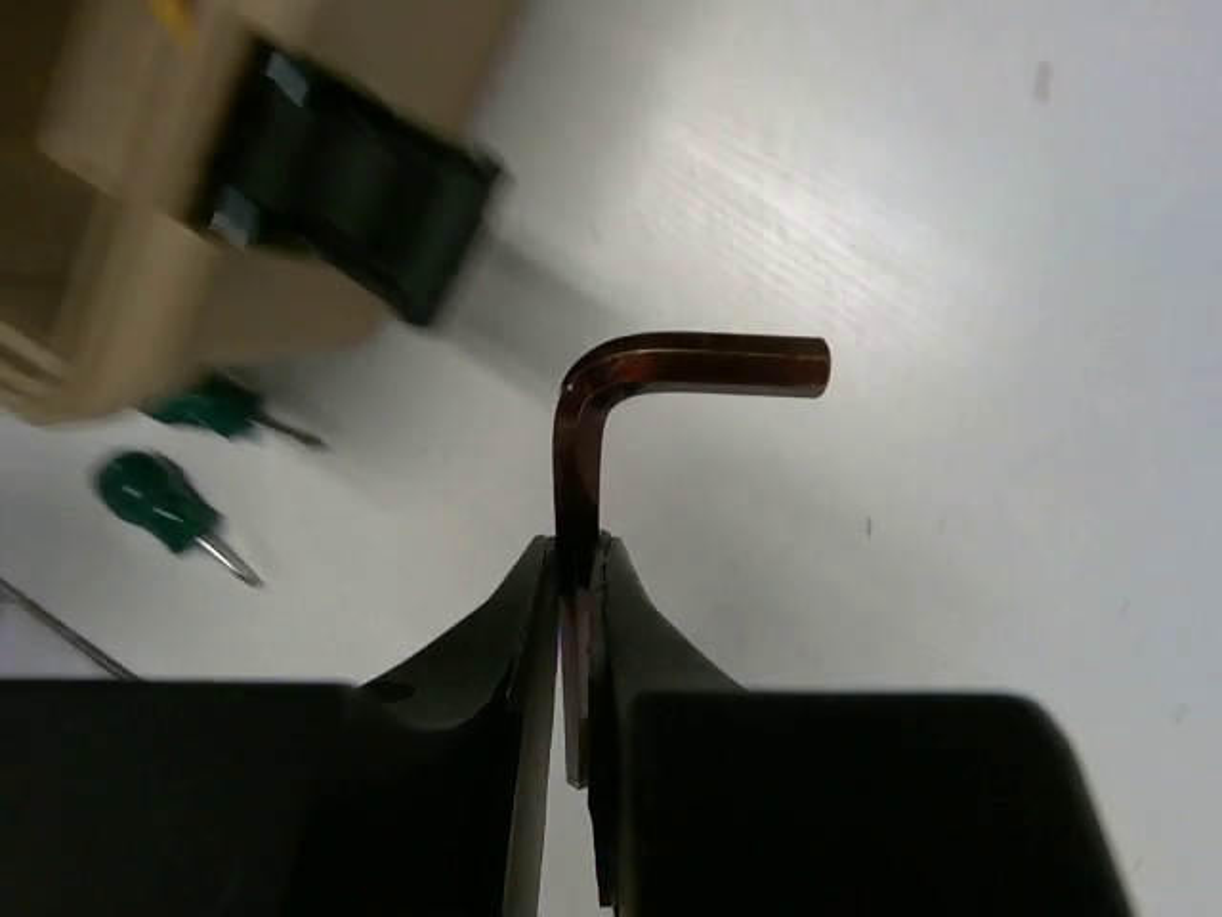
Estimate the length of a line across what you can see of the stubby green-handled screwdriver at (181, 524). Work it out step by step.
True size ≈ 2.9 cm
Opposite edges: (167, 547), (199, 497)
Apparent size = sqrt((199 - 167)^2 + (547 - 497)^2) = 59 px
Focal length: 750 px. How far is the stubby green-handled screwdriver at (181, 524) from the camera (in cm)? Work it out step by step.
Distance = focal length * true size / apparent size = 750 * 2.9 / 59 = 36.9 cm
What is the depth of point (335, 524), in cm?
38.3
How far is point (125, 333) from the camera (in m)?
0.188
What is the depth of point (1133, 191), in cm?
29.1
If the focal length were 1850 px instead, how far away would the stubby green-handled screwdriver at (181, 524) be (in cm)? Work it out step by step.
Distance = focal length * true size / apparent size = 1850 * 2.9 / 59 = 90.9 cm
